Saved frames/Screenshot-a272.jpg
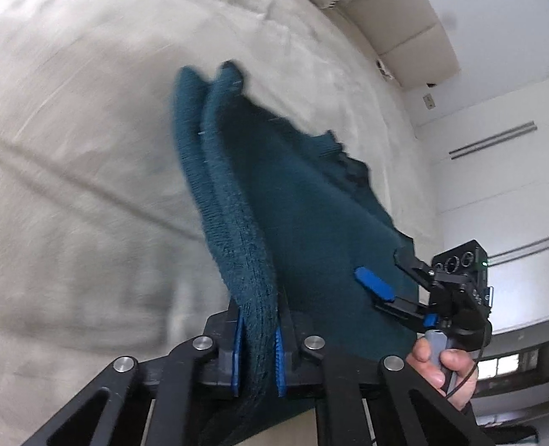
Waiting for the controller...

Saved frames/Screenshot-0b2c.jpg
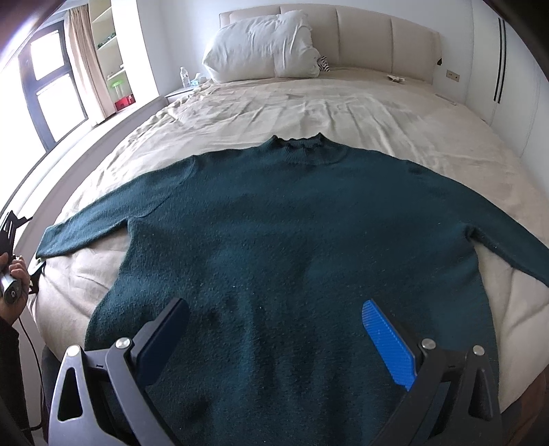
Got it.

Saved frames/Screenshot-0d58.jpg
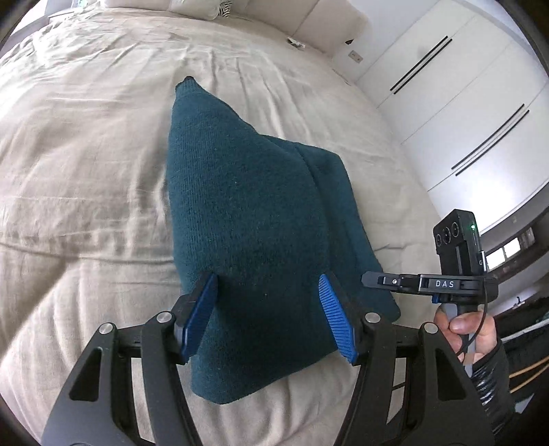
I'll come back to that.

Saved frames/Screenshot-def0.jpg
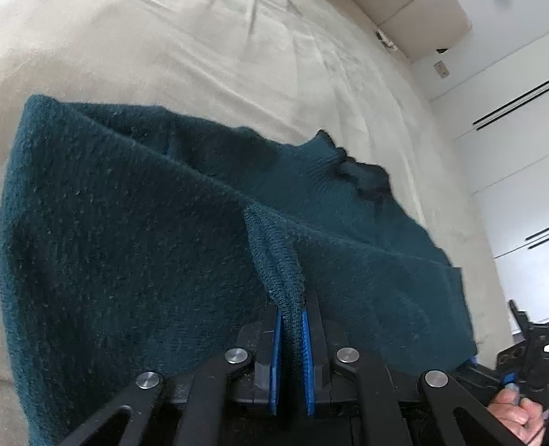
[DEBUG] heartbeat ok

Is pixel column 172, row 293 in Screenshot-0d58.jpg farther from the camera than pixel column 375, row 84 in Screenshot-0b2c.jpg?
No.

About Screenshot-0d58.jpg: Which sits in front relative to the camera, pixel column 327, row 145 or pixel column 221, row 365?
pixel column 221, row 365

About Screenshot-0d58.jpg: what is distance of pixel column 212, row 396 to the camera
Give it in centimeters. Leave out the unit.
11

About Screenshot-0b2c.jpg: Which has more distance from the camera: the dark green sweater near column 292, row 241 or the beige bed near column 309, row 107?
beige bed

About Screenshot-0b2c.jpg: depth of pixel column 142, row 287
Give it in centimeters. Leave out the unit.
19

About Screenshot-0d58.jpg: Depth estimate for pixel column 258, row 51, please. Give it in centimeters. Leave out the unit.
59

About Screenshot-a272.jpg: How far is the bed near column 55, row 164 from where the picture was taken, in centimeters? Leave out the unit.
10

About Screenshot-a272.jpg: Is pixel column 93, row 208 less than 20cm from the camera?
Yes.

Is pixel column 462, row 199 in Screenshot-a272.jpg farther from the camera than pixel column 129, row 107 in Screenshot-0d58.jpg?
Yes.

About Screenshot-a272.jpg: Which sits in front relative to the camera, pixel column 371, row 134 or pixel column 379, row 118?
pixel column 371, row 134

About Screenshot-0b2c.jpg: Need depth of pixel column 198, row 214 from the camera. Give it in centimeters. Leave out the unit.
26

